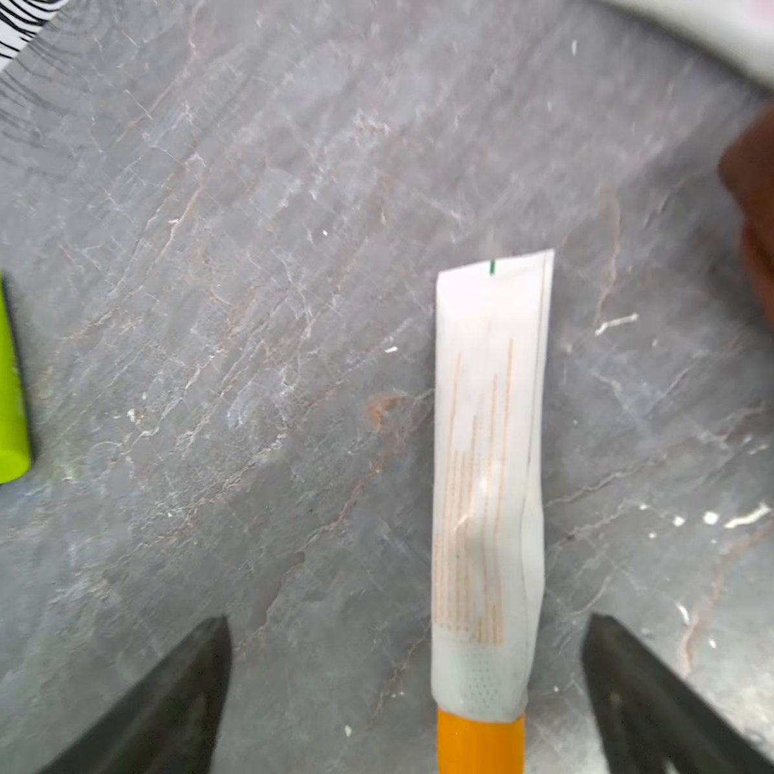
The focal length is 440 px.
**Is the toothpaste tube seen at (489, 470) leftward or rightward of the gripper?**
Right.

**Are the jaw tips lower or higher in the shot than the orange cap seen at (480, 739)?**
The jaw tips are higher in the shot.

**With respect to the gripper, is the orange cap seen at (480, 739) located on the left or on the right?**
Right.

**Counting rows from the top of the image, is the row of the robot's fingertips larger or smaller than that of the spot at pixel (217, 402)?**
The row number is larger for the robot's fingertips.

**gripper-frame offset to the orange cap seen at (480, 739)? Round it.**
Right: 2 centimetres; down: 6 centimetres; forward: 1 centimetre.

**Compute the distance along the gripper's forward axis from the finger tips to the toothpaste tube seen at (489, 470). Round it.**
6 centimetres.

